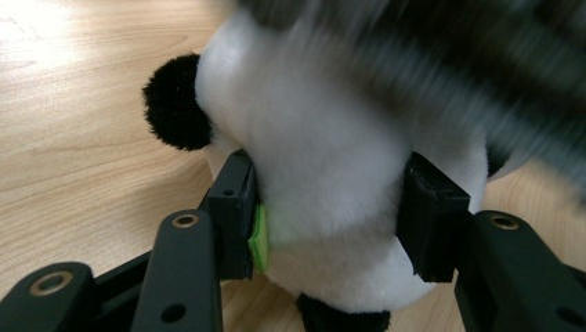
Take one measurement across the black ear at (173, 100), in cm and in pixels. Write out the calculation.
Real size ≈ 3.4 cm
Opposite edges: (167, 62), (182, 148)
Apparent size = √((182 - 167)² + (148 - 62)²) = 87 px
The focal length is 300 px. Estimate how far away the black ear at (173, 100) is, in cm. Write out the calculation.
Depth = focal length × real size / apparent size = 300 × 3.4 / 87 = 11.7 cm
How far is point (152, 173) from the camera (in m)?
0.152
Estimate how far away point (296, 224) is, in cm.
10.5
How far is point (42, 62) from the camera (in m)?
0.164
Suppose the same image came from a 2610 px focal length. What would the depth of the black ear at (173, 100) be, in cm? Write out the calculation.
Depth = focal length × real size / apparent size = 2610 × 3.4 / 87 = 102.0 cm
